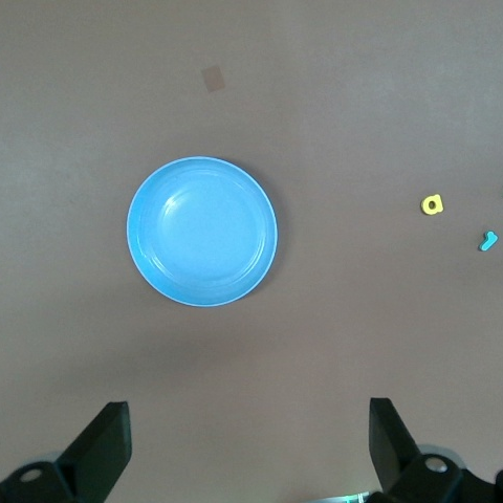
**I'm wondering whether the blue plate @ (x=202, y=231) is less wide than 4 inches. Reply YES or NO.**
NO

